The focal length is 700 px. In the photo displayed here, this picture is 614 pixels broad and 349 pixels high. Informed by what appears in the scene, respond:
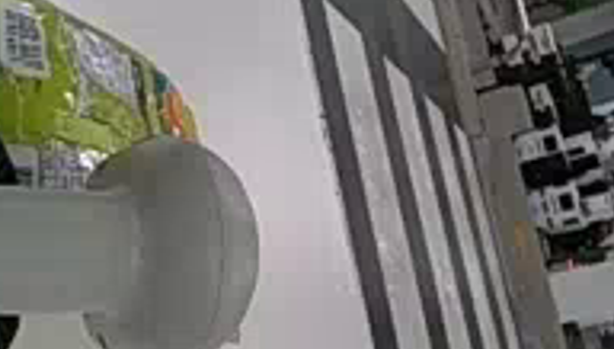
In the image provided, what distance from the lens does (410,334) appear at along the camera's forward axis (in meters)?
3.42

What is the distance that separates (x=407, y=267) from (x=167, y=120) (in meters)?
3.42

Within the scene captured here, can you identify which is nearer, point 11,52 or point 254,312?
point 11,52

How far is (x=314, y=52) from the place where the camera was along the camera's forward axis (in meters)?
3.29

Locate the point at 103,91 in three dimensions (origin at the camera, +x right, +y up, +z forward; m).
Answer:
(-0.095, 0.039, 0.320)

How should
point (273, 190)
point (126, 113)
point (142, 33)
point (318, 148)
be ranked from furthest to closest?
1. point (318, 148)
2. point (273, 190)
3. point (142, 33)
4. point (126, 113)

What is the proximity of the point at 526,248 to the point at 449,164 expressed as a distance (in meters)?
2.15

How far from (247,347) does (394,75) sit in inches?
169.99

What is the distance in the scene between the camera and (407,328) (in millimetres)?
3411

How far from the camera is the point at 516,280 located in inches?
267.50

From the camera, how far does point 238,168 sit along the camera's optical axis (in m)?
0.56

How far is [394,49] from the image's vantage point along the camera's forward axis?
16.078 ft

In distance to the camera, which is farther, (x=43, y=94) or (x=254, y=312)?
(x=254, y=312)

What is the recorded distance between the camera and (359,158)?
3.46 meters

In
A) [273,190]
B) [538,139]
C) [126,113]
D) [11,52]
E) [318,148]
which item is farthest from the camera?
[538,139]

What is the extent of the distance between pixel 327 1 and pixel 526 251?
14.236 ft

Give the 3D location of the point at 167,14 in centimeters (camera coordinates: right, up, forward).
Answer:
(-10.8, 12.2, 53.7)

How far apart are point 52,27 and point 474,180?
6.30 m

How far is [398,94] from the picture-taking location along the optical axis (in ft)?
15.14

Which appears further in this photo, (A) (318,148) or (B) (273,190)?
(A) (318,148)

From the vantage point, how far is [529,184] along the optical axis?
922.7 centimetres

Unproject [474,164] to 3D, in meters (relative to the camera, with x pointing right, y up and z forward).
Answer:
(1.517, 0.071, 6.621)

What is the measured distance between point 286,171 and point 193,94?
0.480ft
